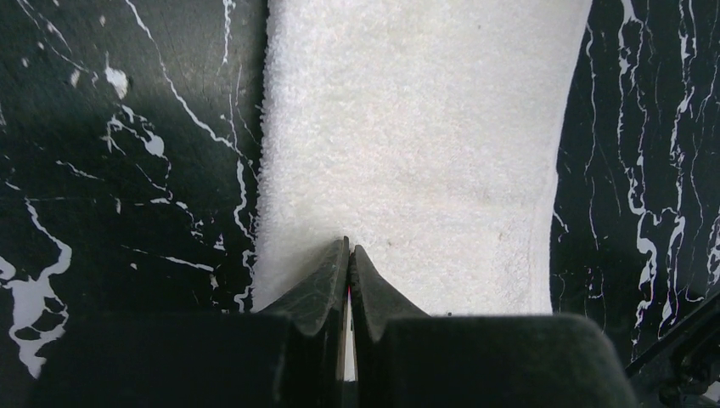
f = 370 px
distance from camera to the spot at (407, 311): 8.2 cm
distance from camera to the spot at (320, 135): 14.6 cm
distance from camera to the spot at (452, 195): 18.1 cm
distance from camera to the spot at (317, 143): 14.6 cm
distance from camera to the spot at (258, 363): 3.9 cm
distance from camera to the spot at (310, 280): 10.4 cm
